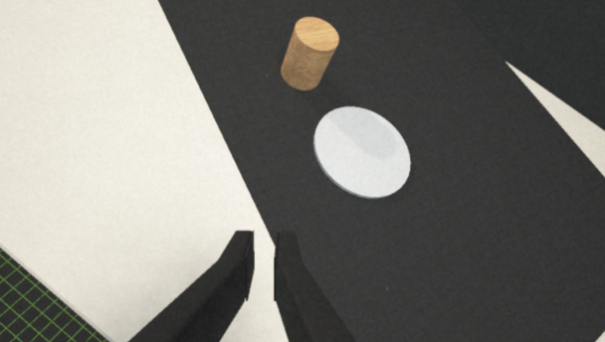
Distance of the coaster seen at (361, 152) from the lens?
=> That's 34.0 cm.
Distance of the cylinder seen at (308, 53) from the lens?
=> That's 31.6 cm.
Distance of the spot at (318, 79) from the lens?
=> That's 35.5 cm.
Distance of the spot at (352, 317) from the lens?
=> That's 26.7 cm.
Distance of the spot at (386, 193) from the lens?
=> That's 32.6 cm.
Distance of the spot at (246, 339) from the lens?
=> That's 24.0 cm.
